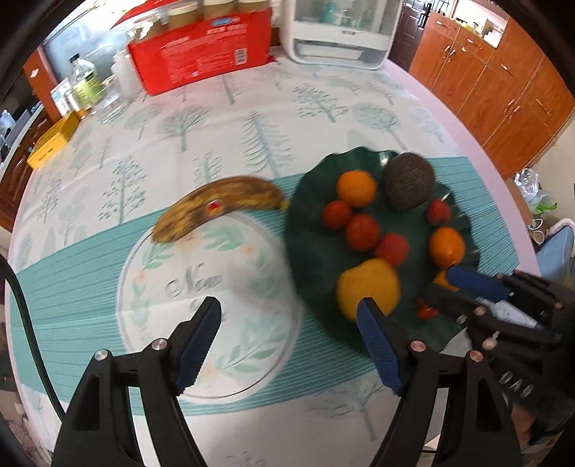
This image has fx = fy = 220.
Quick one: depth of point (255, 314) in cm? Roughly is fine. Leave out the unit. 20
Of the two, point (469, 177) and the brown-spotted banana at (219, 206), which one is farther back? point (469, 177)
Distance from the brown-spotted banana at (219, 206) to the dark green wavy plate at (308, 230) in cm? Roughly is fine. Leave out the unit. 9
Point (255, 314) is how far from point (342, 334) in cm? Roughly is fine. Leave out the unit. 8
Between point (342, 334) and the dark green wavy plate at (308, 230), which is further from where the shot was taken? dark green wavy plate at (308, 230)
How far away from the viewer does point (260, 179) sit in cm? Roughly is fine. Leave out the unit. 22
